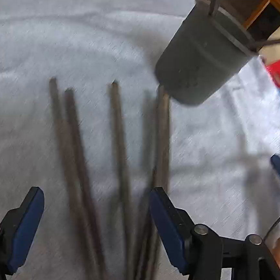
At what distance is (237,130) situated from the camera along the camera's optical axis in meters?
0.258

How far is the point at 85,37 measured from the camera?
8.16 inches

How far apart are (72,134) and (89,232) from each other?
0.078m

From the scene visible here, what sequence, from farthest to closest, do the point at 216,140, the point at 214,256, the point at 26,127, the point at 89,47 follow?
1. the point at 216,140
2. the point at 89,47
3. the point at 26,127
4. the point at 214,256

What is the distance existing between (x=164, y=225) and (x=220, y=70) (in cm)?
15.0

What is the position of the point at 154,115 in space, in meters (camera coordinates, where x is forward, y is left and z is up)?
(0.200, -0.015, 0.025)

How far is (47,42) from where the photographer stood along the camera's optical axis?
182mm

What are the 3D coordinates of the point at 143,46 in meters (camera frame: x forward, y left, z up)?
(0.243, -0.009, 0.122)

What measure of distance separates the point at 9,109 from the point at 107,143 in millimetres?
89

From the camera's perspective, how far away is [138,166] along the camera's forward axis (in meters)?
0.169

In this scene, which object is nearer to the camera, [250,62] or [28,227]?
[28,227]

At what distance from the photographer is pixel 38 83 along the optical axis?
15.9 cm

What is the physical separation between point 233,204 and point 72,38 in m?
0.264

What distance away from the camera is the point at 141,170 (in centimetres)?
16.8

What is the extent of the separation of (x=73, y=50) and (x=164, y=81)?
10.5cm

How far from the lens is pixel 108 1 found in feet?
0.880

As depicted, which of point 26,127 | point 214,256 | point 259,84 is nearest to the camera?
point 214,256

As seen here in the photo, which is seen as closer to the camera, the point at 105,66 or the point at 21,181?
the point at 21,181

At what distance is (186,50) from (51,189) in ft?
0.561

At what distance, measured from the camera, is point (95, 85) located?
0.606 ft

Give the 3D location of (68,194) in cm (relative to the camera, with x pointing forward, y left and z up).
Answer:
(13.4, 5.1, -4.0)

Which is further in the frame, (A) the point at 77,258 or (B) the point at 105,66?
(B) the point at 105,66

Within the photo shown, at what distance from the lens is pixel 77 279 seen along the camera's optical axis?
0.112 meters
